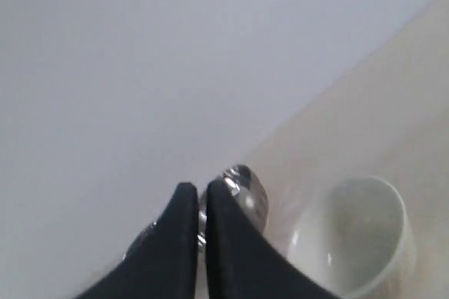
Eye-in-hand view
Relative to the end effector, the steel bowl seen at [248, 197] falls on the right.
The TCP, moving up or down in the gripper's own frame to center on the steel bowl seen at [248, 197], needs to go 22.0cm down.
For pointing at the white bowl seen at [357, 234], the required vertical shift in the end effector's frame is down.
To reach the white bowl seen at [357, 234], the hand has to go right.
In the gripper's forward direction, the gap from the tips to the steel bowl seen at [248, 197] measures 33.6cm.
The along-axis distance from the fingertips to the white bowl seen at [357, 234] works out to 23.1cm.
